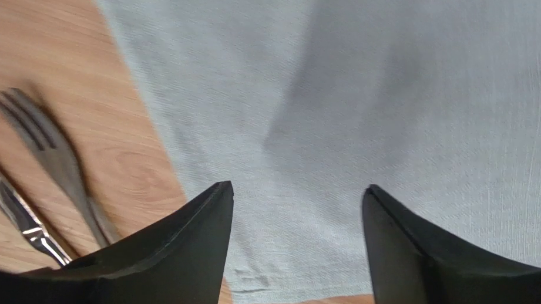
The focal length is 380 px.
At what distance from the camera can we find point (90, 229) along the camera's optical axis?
225 millimetres

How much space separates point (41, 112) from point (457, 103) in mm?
194

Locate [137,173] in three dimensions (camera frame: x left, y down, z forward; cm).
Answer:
(6.9, 1.1, 20.4)

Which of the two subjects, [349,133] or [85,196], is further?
[85,196]

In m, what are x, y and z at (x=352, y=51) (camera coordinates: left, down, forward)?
(-0.034, -0.041, 0.152)

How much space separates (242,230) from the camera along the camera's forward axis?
0.693 ft

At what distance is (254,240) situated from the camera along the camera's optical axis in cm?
21.3

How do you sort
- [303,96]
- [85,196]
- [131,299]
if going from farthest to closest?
[85,196] > [303,96] > [131,299]

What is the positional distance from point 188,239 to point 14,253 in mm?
221

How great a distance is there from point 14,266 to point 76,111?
0.463 feet

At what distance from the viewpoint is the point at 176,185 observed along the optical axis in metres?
0.204

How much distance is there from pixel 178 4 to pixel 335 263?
0.505 feet

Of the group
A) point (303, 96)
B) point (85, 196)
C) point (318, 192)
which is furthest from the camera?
point (85, 196)

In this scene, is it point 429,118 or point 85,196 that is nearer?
point 429,118

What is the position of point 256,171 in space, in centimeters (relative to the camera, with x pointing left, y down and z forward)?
(0.6, 0.9, 19.0)

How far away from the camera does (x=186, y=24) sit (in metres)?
0.160

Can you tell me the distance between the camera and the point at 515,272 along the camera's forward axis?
2.31 inches

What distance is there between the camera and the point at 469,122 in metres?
0.158

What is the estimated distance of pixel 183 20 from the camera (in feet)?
0.525

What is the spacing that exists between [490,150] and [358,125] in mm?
61

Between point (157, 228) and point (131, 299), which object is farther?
point (157, 228)

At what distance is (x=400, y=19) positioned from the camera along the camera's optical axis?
0.467 feet

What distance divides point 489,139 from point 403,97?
1.70 inches
